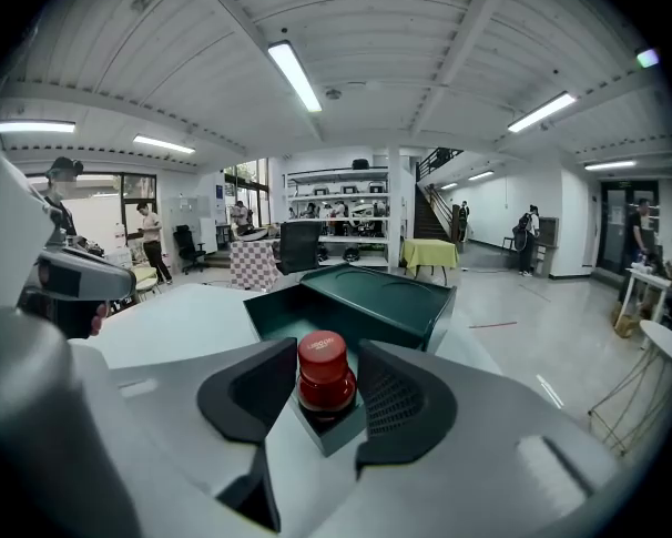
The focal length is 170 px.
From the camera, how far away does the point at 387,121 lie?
243.4cm

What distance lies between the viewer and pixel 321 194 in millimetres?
3041

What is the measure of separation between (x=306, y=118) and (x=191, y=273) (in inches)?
157.23

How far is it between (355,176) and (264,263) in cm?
234.8

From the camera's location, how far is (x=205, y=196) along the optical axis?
380.9 centimetres

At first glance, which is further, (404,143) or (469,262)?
(469,262)

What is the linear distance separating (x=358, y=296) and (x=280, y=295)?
14.1cm

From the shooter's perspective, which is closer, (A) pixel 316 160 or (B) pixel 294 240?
(B) pixel 294 240

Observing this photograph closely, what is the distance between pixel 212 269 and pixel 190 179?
9.032ft

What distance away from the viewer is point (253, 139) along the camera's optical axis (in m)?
2.817

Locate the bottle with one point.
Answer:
(325, 359)

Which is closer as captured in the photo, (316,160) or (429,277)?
(429,277)

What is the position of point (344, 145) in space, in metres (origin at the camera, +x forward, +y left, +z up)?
(3.026, -0.194, 2.571)

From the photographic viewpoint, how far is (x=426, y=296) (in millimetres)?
233

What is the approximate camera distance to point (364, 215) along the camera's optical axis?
9.372ft

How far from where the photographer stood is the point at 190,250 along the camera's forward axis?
3440 mm

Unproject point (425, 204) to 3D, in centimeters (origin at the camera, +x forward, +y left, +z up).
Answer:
(480.3, -285.3, 201.8)

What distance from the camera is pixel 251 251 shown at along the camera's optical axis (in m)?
1.846
